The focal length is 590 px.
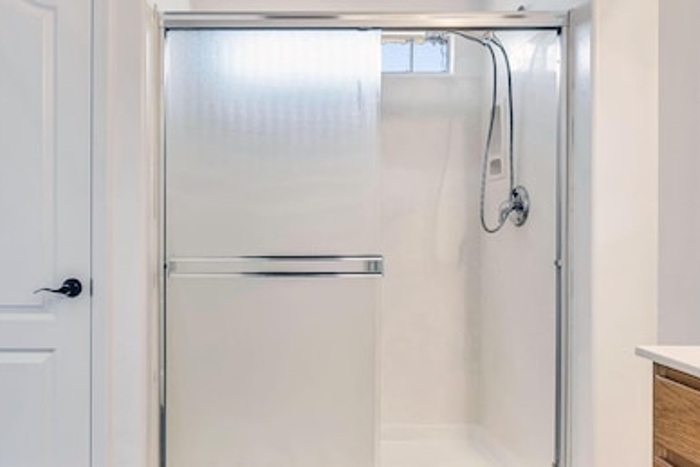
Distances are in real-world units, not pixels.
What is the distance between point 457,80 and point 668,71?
1.38 meters

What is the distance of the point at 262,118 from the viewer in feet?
7.39

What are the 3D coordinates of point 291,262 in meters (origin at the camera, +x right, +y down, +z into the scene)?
(-0.23, 0.11, 2.26)

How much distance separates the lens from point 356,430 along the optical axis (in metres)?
2.30

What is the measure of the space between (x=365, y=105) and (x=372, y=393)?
1131 millimetres

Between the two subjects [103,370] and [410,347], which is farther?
[410,347]

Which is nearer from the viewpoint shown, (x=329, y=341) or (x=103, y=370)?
(x=103, y=370)

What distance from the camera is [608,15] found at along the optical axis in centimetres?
218

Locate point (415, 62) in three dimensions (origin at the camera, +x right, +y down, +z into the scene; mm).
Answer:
(354, -952, 3367)

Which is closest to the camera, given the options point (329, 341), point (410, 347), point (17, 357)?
point (17, 357)

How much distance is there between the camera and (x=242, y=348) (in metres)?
2.23

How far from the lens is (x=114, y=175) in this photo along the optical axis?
6.43 ft

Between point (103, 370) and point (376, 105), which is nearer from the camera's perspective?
point (103, 370)

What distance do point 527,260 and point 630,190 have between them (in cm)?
63

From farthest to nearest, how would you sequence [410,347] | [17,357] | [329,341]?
[410,347] > [329,341] > [17,357]

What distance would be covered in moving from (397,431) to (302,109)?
1.90 meters

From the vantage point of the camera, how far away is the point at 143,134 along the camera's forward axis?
199 cm

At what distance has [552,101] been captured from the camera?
8.07ft

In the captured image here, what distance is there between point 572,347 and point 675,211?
63 centimetres

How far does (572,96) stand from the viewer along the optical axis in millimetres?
2322

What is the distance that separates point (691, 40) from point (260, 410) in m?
1.90

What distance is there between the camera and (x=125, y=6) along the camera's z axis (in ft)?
6.47

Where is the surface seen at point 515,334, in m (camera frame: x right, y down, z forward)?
(0.77, 0.48, 2.84)
